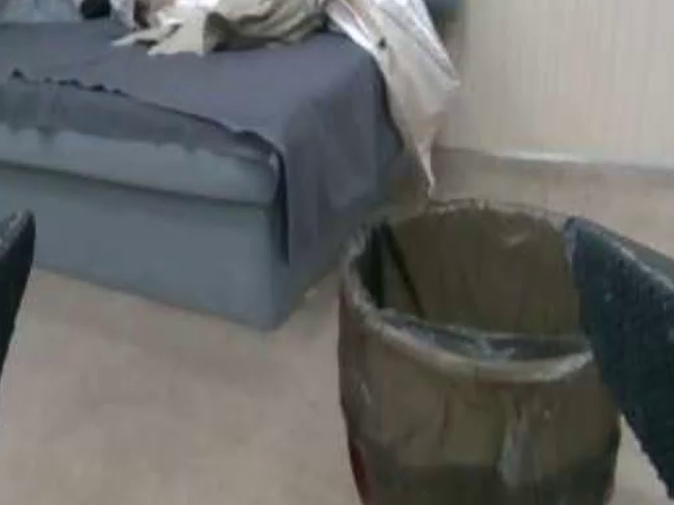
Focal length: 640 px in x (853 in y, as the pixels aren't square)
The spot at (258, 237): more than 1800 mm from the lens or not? Nope
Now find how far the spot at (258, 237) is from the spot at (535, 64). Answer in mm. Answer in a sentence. The straight-line distance between the spot at (535, 64) and the spot at (258, 237) is 819 mm.
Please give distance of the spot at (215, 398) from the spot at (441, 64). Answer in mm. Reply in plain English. Straight-line distance, the spot at (215, 398) to the spot at (441, 64): 686 mm.
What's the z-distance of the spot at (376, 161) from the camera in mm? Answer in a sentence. The image puts the spot at (376, 161) at a depth of 1182 mm.
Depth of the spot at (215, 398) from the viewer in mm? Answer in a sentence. From where the picture was taken, the spot at (215, 398) is about 900 mm away.
